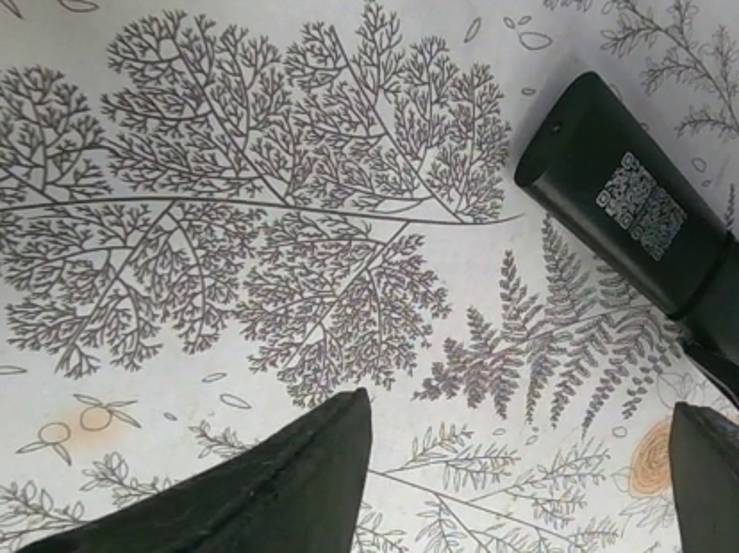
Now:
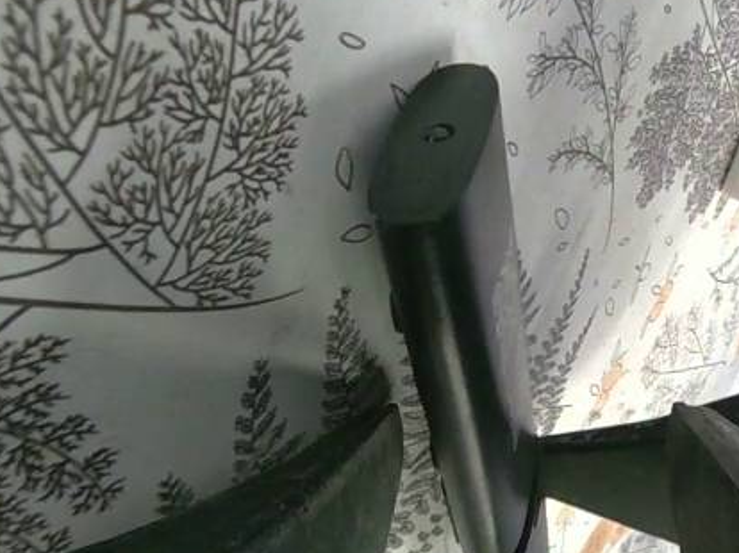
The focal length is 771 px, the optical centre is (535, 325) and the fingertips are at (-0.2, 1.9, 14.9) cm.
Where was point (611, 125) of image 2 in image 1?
[726, 99]
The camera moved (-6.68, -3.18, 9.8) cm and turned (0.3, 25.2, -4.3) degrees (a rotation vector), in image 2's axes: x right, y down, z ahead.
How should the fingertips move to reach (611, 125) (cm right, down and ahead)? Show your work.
In image 1: (726, 99)
Lens distortion: small
Corrected for the turn = (726, 99) rotated by (-0.3, -25.2, 4.3) degrees = (398, 109)
Shift in x = 398 - 611 = -213 px
Pixels from centre = 398 - 535 = -137 px
Depth = (focal length · move right - pixels from centre · move ahead) / shift = (771 · (-6.68) - (-137) · 9.8) / (-213) = (-5150.28 - (-1342.6)) / (-213) = -3807.68 / (-213) = 17.9 cm
Right of the camera = (x - centre x) · depth / focal length = (611 - 535) · 17.9 / 771 = 1.8 cm
Down from the camera = (y - centre y) · depth / focal length = (125 - 325) · 17.9 / 771 = -4.6 cm
From the fingertips = (right, down, depth) - fingertips = (1.8, -4.6, 17.9) - (-0.2, 1.9, 14.9) = (2.0, -6.5, 3.0) cm
If I closed now, would that point be between the fingertips? no
